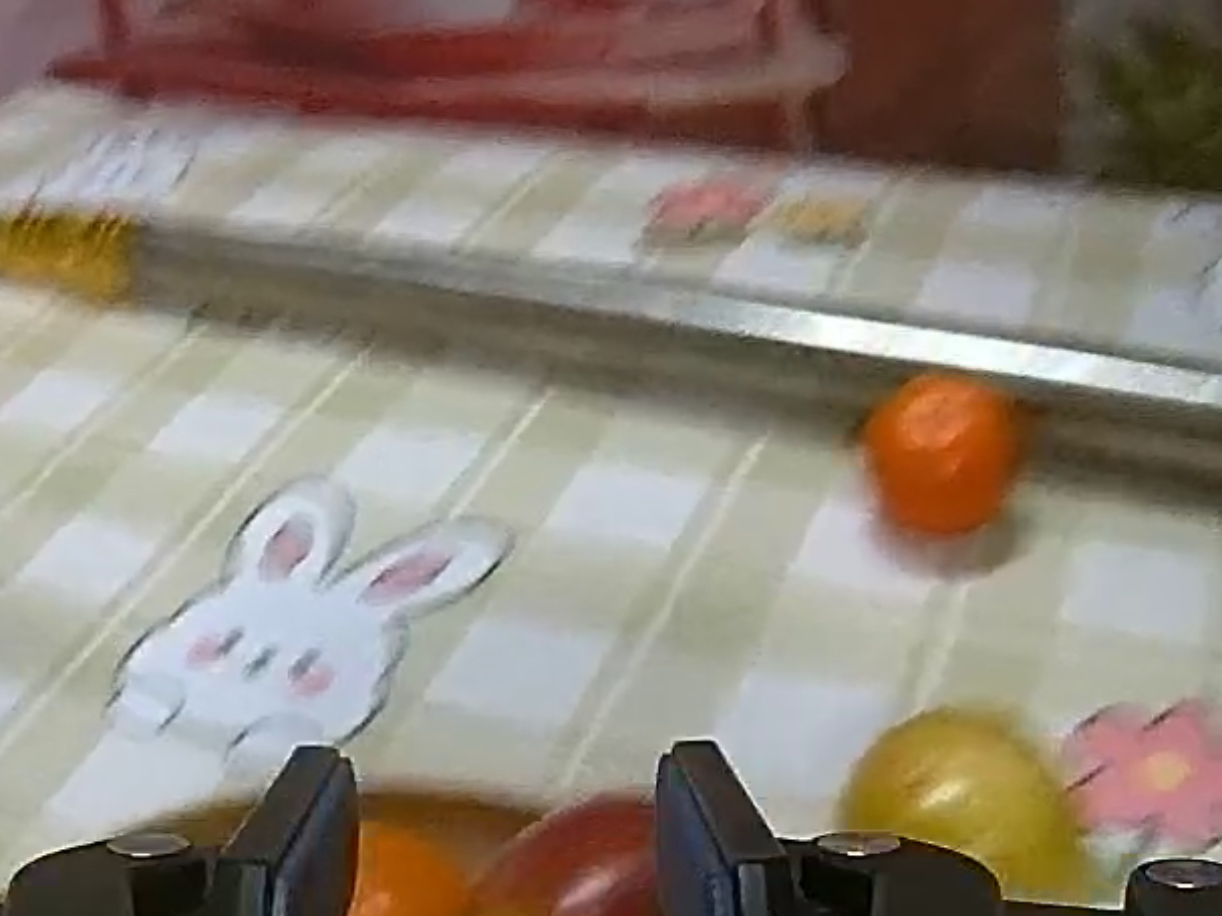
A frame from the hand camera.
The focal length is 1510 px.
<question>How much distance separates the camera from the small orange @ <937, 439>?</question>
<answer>34.9 cm</answer>
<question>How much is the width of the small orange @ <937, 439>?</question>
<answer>3.8 cm</answer>
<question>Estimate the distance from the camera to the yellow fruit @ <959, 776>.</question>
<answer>25.1 cm</answer>
